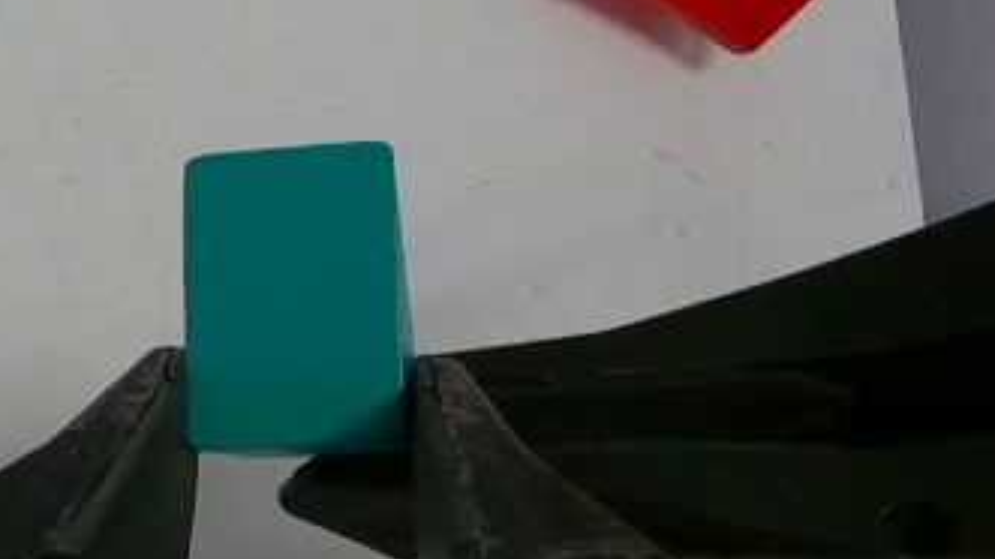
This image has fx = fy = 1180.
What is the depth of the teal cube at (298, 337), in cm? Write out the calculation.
Physical size ≈ 3.6 cm
Edge pixels: (292, 147), (302, 451)
Apparent size = √((302 − 292)² + (451 − 147)²) = 304 px
Depth = focal length × physical size / apparent size = 1180 × 3.6 / 304 = 14.0 cm
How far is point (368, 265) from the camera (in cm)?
13.9
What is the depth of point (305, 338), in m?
0.138
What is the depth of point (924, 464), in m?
0.147
